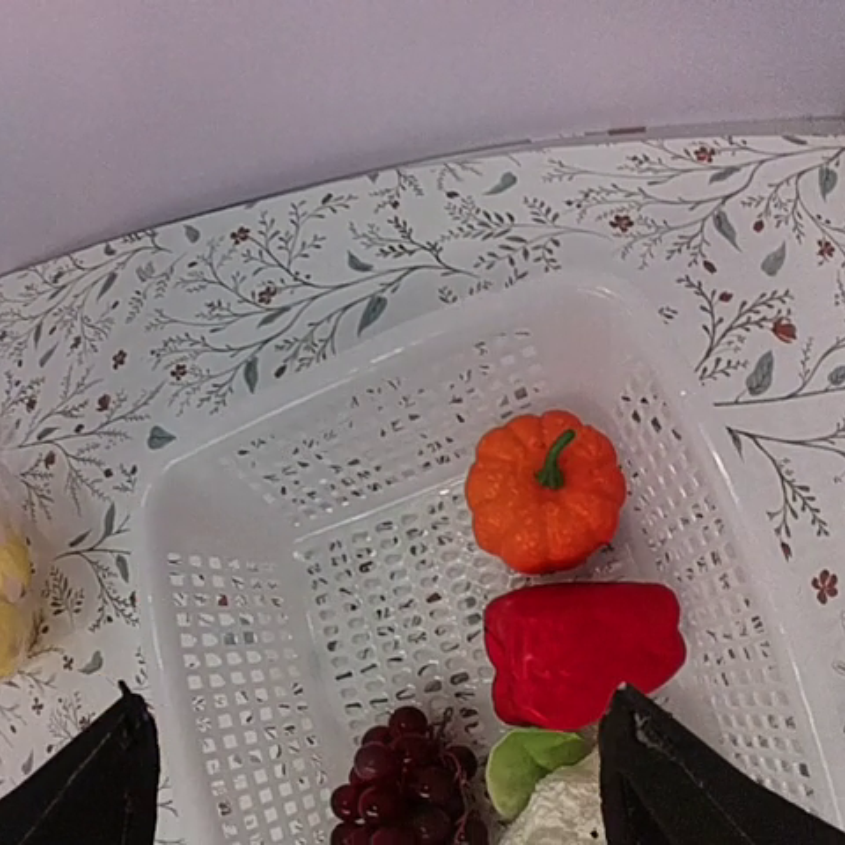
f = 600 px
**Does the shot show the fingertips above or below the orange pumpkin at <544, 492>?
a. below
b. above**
a

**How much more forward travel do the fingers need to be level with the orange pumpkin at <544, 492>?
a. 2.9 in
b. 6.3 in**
b

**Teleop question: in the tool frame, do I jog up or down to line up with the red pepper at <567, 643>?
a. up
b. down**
b

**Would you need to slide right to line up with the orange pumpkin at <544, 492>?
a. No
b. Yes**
b

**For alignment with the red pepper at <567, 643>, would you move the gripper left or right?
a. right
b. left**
a

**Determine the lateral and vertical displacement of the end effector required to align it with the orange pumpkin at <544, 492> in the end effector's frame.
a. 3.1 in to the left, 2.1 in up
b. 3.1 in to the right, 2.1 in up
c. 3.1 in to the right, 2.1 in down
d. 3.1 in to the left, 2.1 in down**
c

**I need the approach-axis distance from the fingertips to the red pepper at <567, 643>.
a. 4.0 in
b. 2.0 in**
a

